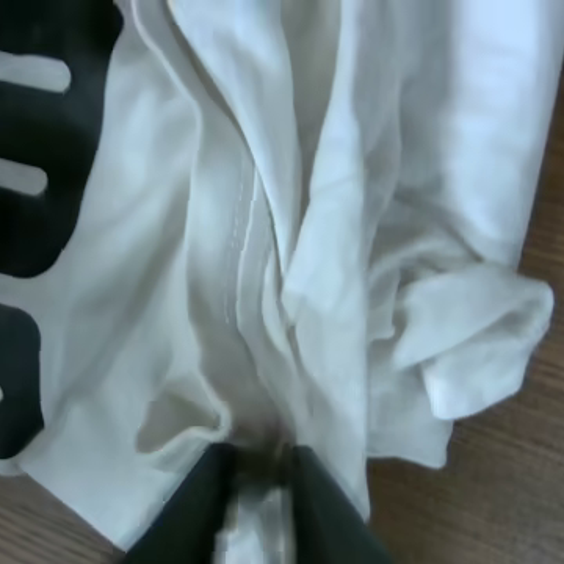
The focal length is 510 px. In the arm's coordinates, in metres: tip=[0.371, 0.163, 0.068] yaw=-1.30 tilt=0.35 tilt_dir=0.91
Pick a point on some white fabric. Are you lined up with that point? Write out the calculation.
White fabric: at (282, 298)
Where the gripper would land: (286, 400)
Error right in the image ≈ -0.003 m
Error up in the image ≈ 0.025 m
Image right, in the arm's axes = (cos(yaw), sin(yaw)) = (cos(-1.30), sin(-1.30)) = (0.267, -0.964)
Image up, in the arm's axes = (-sin(yaw), cos(yaw)) = (0.964, 0.267)
Move = error right * image right + error up * image up = -0.003 * (0.267, -0.964) + 0.025 * (0.964, 0.267) = (0.023, 0.010) m
Target = tip + move = (0.371, 0.163) + (0.023, 0.010) = (0.394, 0.173) m
Distance to move = sqrt(0.023^2 + 0.010^2) = 0.025 m
Lined up (within 0.02 m)? 0.025 >= 0.02, so no
